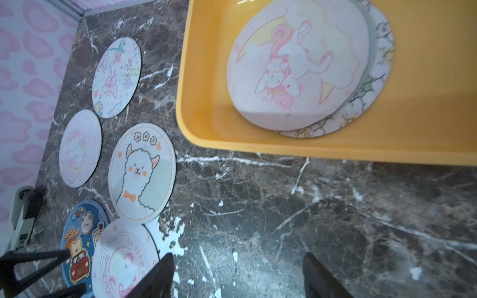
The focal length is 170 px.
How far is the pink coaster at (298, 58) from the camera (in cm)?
21.3
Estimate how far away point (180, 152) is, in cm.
29.0
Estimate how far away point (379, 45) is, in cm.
18.4
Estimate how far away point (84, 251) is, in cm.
35.5
